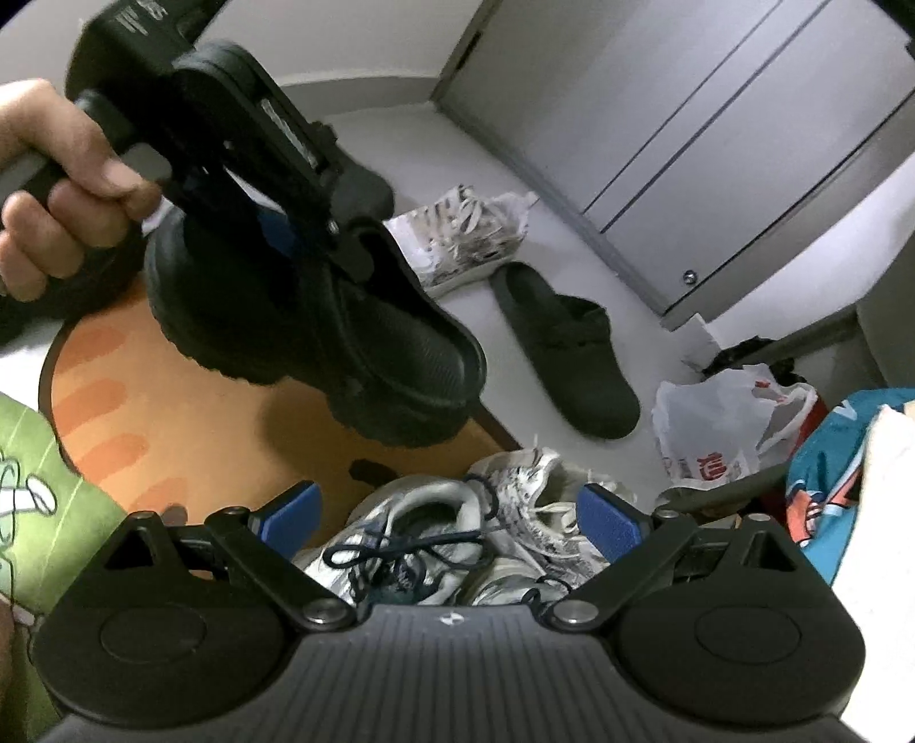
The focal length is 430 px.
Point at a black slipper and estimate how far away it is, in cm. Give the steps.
Location: (564, 334)
Opposite edges: (534, 367), (610, 325)
Size in the image = √((610 - 534)² + (367 - 325)²) = 87 px
Actual size ≈ 11.4 cm
Depth = focal length × actual size / size in the image = 430 × 11.4 / 87 = 56.3 cm
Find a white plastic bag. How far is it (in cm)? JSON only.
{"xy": [735, 424], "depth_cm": 49.6}
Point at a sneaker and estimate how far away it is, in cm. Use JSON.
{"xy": [456, 241], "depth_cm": 49.9}
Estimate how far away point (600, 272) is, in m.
0.778
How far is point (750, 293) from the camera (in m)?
0.650
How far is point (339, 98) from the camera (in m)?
0.634
